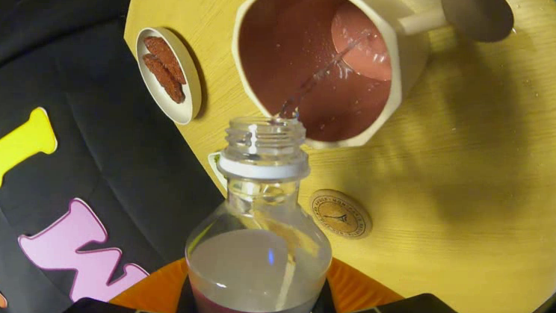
The black booth wall located at column 74, row 101 further away than the small round brown coaster located at column 339, row 214?
A: Yes
B: No
=> A
If you measured from the camera, would the point at column 348, row 75 or the small white dish located at column 168, row 75 be closer?
A: the point at column 348, row 75
B: the small white dish located at column 168, row 75
=> A
How far does the camera sit from the cream cup located at column 324, row 60?
A: 102 mm
B: 168 mm
=> B
For the log: distance between the point at column 256, row 279 and the small round brown coaster located at column 339, row 214?
A: 125 mm
B: 265 mm
C: 59 mm
=> B
So how far away from us is the point at column 306, row 243 in this picture?
A: 62 mm
B: 89 mm
C: 182 mm
D: 127 mm
=> B
Is the point at column 202, row 90 more distant from the camera than 900 mm?
A: Yes
B: No
=> B
